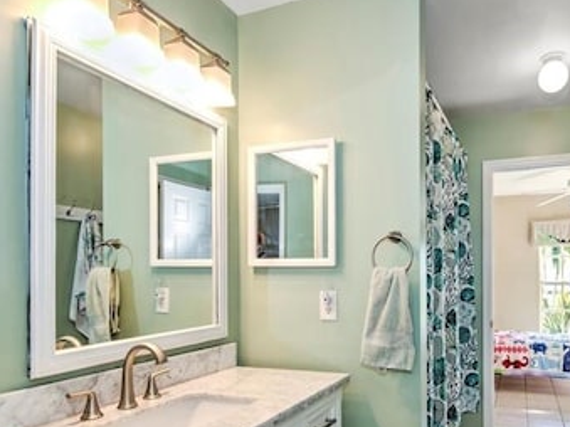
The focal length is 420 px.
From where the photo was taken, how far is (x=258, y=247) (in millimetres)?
1923

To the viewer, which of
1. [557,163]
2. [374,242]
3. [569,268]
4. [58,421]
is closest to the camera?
[58,421]

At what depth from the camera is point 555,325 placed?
5217 millimetres

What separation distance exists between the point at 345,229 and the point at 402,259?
28 centimetres

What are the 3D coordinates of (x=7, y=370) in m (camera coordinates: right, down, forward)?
(-0.68, 0.41, 1.19)

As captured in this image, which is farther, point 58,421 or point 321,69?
point 321,69

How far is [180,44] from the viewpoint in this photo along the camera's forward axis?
67.7 inches

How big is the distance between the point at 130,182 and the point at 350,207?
801 millimetres

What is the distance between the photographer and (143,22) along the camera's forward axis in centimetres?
156

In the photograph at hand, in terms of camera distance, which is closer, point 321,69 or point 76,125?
point 76,125

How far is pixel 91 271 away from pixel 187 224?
0.42m

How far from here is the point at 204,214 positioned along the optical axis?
1.82 m

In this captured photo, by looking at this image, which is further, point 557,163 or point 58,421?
point 557,163

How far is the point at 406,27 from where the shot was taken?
1.71 metres

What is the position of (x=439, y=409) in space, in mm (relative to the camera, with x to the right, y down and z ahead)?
(826, 1048, 1992)

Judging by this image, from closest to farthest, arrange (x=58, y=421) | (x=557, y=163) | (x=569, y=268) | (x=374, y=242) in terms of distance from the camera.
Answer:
(x=58, y=421)
(x=374, y=242)
(x=557, y=163)
(x=569, y=268)

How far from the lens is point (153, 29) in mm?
1591

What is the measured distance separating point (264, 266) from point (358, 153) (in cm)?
64

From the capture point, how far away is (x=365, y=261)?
5.50 feet

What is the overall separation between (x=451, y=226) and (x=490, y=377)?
4.33 ft

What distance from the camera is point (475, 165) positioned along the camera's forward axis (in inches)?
119

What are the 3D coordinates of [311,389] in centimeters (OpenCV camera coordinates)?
(10, 62, 140)

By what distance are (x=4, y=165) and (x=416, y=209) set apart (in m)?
1.25
